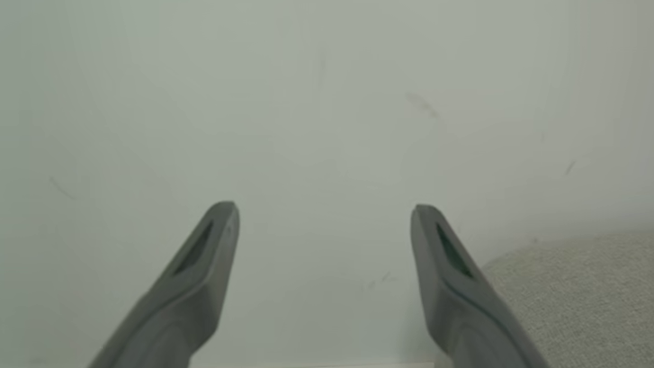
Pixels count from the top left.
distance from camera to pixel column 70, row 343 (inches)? Maybe 23.9 in.
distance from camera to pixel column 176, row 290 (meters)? It's about 0.081 m away.
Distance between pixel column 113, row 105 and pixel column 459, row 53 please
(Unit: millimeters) Approximately 366 mm.
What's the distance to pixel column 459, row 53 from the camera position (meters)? About 0.440 m from the camera.
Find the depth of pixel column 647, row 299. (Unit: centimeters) It's roughly 28.0 cm from the lens.
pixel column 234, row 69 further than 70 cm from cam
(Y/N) N
